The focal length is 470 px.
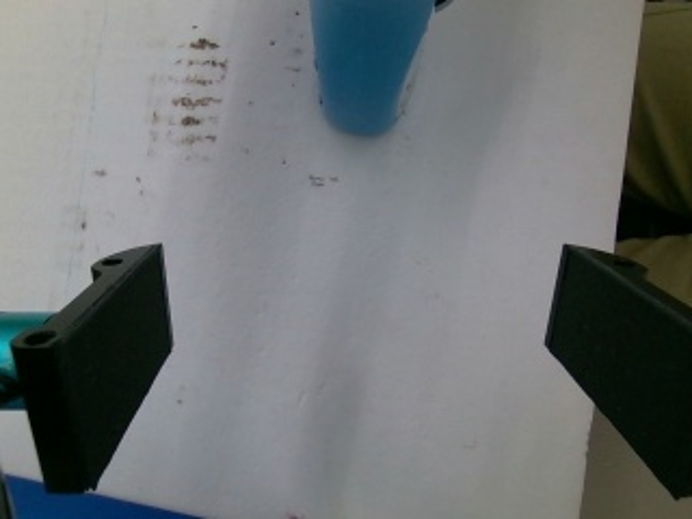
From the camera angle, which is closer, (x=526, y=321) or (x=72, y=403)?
(x=72, y=403)

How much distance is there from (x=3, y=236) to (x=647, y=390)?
1.024ft

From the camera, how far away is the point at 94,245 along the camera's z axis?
0.857 feet

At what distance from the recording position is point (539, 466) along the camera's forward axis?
254mm

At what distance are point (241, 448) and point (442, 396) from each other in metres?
0.114

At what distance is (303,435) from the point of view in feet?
0.839

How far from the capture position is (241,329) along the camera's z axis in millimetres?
258

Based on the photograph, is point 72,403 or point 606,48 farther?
point 606,48

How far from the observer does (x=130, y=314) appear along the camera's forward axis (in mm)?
86

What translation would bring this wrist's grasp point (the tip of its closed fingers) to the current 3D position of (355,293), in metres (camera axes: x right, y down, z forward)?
(0.002, 0.011, 0.144)

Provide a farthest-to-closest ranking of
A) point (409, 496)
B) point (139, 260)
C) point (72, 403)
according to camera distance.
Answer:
point (409, 496) > point (139, 260) > point (72, 403)

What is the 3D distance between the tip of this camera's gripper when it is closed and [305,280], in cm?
14.6

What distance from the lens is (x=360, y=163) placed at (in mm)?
259

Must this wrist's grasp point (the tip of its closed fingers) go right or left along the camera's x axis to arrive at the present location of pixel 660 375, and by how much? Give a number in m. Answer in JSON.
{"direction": "right", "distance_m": 0.048}

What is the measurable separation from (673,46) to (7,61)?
0.478m

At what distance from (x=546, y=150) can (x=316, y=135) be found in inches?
4.88

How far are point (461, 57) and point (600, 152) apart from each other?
0.295ft

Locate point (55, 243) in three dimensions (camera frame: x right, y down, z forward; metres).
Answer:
(-0.169, -0.009, 0.262)

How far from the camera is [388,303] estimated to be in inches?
10.12

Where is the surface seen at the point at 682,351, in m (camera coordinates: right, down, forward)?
(0.051, 0.014, 0.073)

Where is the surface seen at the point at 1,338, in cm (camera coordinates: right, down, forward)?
(-5.6, 1.3, 7.3)

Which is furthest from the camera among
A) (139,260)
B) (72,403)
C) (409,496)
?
(409,496)

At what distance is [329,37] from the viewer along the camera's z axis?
0.574 ft

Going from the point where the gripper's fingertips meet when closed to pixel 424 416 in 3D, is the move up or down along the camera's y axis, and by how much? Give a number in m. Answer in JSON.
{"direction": "down", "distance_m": 0.077}

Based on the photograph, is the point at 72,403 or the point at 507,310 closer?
the point at 72,403

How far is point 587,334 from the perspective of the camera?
0.315 ft

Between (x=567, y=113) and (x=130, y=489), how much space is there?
0.318 m
